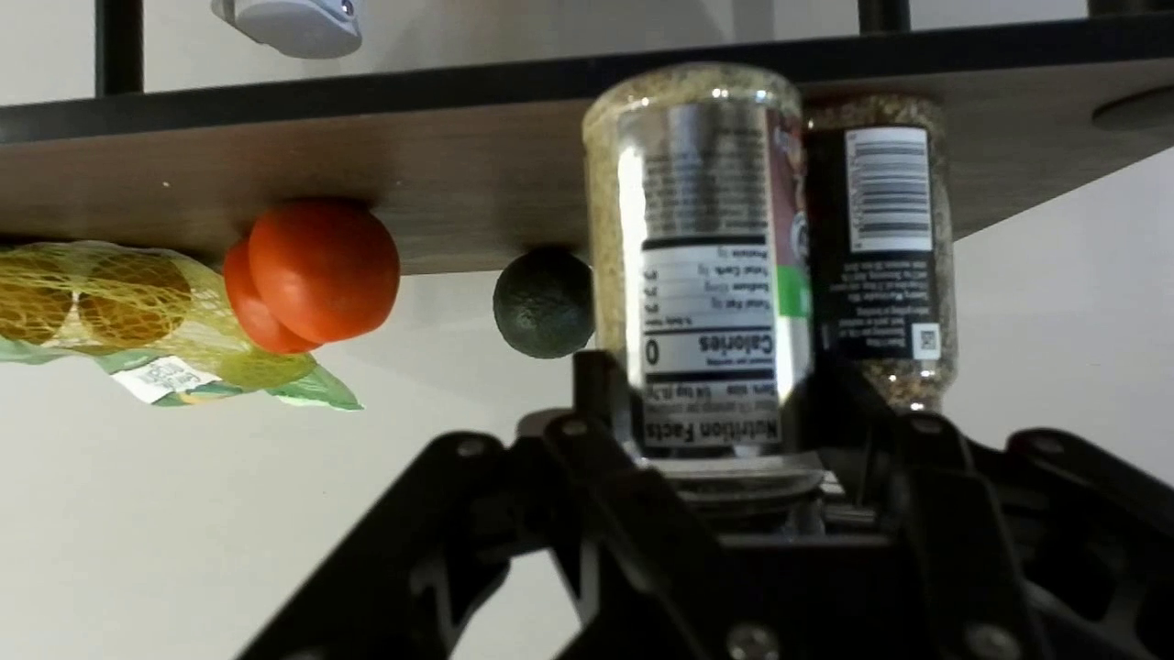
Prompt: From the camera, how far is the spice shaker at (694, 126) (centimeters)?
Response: About 14.6 cm.

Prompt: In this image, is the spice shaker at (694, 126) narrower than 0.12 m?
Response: yes

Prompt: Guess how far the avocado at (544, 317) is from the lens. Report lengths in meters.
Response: Roughly 0.383 m.

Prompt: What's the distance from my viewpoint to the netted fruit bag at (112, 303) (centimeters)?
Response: It's 34.2 cm away.

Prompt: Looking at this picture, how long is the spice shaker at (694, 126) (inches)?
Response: close to 3.8 in

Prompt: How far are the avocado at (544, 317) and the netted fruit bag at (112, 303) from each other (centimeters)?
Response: Roughly 22.0 cm.

